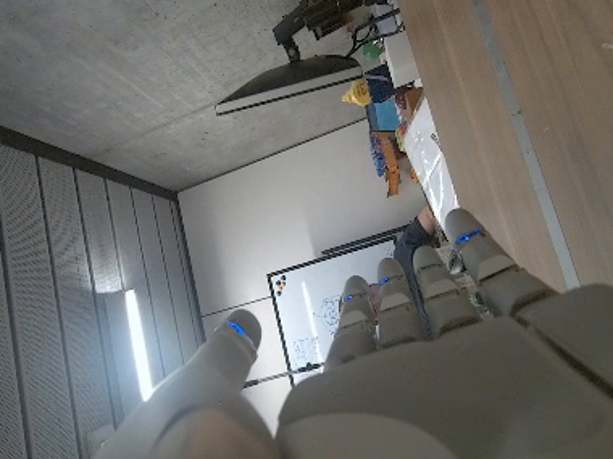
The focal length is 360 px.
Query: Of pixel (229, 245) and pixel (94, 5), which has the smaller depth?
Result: pixel (94, 5)
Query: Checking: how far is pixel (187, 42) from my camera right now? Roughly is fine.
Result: 5 ft
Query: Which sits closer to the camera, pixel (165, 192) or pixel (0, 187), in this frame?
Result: pixel (0, 187)
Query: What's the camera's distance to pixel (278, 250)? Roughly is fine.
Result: 8 ft
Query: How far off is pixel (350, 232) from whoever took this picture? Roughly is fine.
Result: 8 ft
